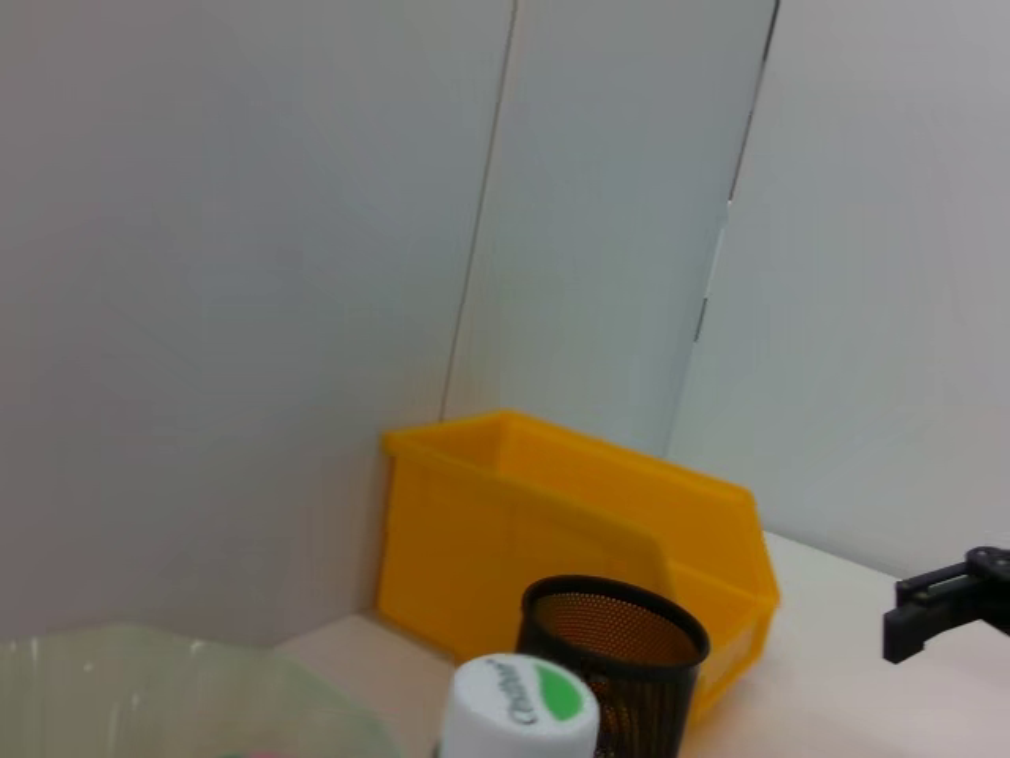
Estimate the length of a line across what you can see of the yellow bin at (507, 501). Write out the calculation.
Real span ≈ 23.7 cm
Edges: (388, 512), (775, 606)
Apparent span = √((775 − 388)² + (606 − 512)²) = 398 px
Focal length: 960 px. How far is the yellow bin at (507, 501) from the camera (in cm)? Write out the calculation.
Distance = focal length × real span / apparent span = 960 × 23.7 / 398 = 57.2 cm
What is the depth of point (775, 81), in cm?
88.0
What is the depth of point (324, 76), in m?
0.465
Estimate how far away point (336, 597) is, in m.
0.585
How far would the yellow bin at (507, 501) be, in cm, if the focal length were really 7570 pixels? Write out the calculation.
Distance = focal length × real span / apparent span = 7570 × 23.7 / 398 = 450.8 cm
